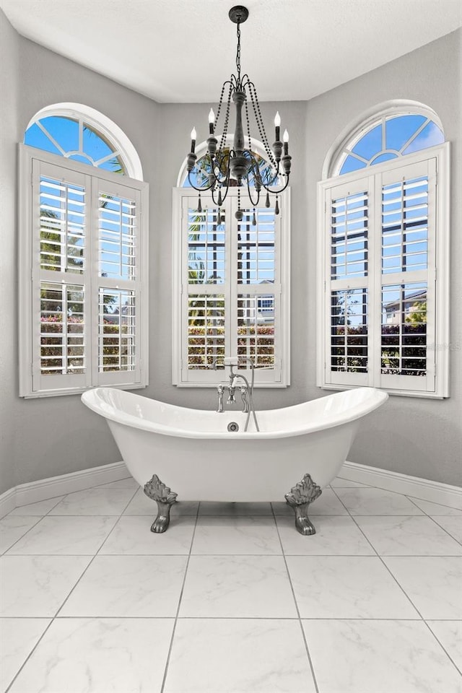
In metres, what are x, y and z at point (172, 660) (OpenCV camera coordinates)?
(-0.20, 1.07, 1.45)

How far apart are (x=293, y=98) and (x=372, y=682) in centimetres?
382

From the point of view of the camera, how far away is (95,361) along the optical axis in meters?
3.23

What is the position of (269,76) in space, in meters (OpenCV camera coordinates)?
(0.29, -2.05, 3.25)

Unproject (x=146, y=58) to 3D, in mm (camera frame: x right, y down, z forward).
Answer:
(-598, -2047, 3049)

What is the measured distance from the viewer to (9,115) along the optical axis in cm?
275

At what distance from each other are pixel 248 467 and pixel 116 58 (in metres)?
2.94

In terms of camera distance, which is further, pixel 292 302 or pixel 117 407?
pixel 292 302

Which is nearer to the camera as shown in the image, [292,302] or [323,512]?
[323,512]

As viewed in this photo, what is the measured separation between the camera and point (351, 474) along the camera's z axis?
3383mm

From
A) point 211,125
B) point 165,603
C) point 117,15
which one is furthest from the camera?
point 117,15

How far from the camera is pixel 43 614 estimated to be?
5.57 ft

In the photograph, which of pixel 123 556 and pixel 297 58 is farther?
pixel 297 58

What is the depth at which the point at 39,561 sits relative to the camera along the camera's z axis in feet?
6.97

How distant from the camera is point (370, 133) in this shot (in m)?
3.38

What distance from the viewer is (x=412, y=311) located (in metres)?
3.04

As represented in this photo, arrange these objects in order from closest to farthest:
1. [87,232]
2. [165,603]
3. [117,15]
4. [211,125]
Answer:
[165,603]
[211,125]
[117,15]
[87,232]

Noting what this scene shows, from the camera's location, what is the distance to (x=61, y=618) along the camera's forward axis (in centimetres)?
167

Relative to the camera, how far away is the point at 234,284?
3574 mm

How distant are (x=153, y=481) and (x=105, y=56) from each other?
2908mm

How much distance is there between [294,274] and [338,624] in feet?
8.48

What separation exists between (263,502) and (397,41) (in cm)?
315

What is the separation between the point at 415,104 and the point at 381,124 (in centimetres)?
28
